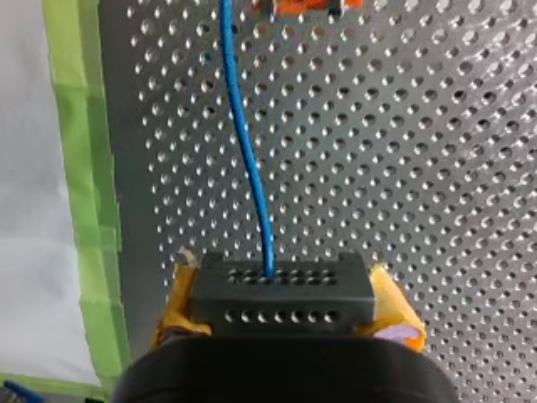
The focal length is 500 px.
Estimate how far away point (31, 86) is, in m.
0.392
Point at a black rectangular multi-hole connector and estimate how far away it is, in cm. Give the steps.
Location: (314, 299)
Edge pixels: (190, 294), (373, 294)
Apparent span = 373 − 190 = 183 px
Real span ≈ 4.1 cm
Distance = focal length × real span / apparent span = 500 × 4.1 / 183 = 11.2 cm
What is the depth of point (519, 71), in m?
0.343
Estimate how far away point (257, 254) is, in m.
0.441
